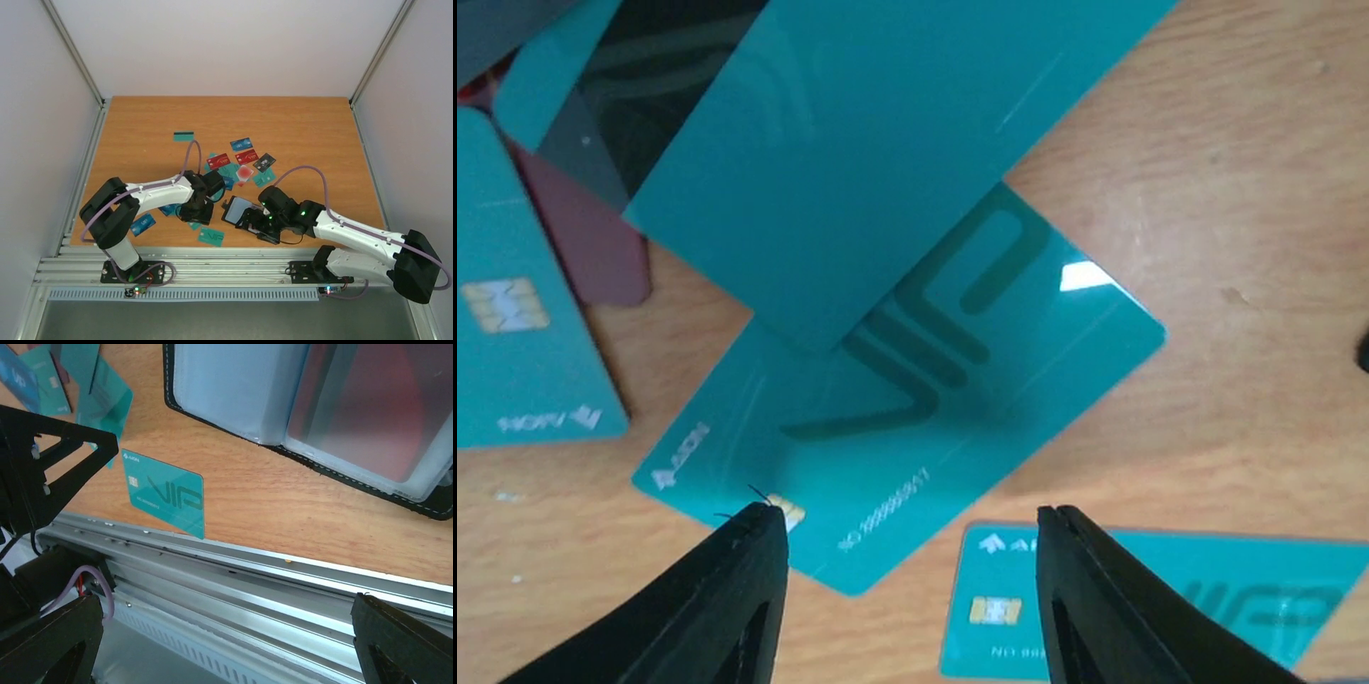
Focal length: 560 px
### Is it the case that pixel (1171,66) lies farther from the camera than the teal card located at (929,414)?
no

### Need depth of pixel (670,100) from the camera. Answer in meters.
0.069 m

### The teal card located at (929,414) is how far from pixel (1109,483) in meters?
0.038 m

